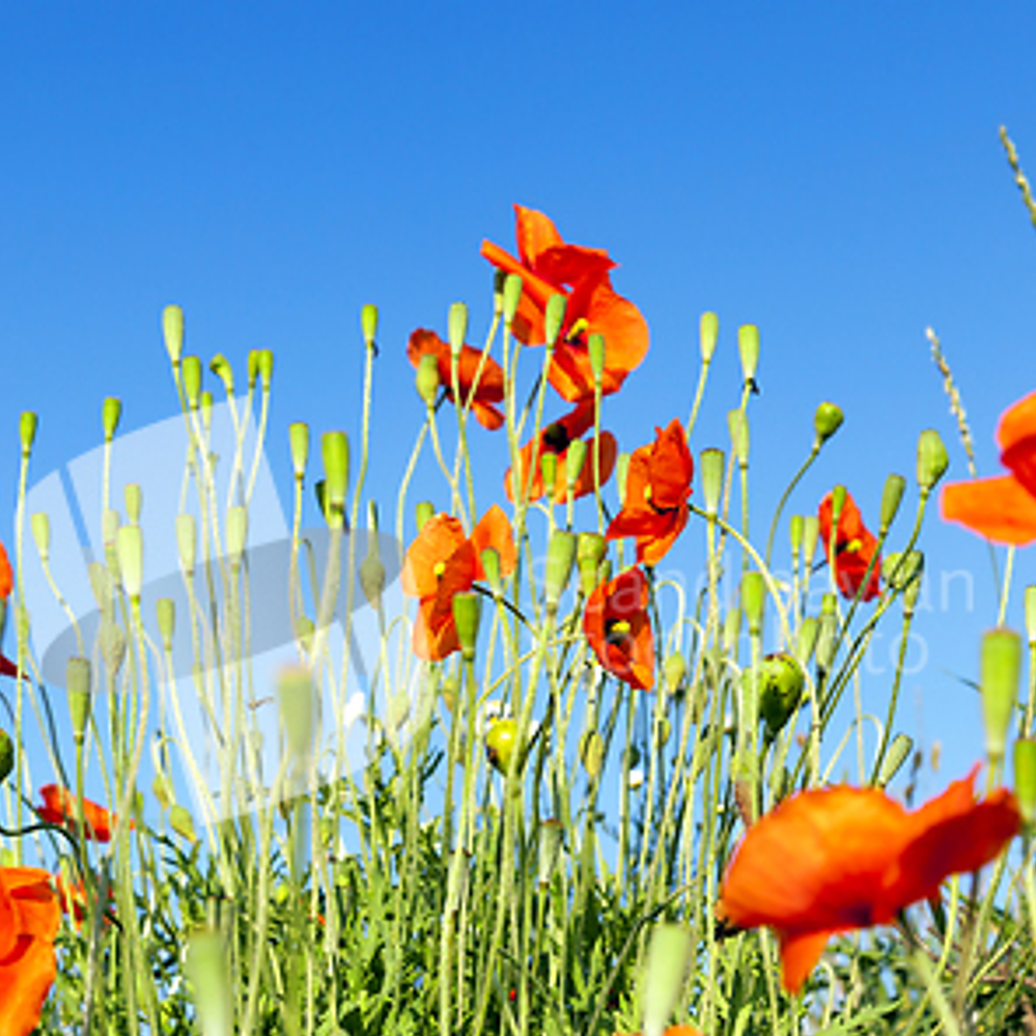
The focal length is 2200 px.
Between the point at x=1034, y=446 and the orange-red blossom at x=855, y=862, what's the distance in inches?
4.1 in.
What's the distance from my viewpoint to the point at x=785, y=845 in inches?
14.7 in.
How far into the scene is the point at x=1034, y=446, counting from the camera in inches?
16.9 in.
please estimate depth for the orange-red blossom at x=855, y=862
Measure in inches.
14.6 in.
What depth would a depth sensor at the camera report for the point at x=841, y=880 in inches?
14.7 in.
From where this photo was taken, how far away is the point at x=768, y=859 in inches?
14.8 in.
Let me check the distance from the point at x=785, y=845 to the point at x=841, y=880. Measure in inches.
0.4 in.
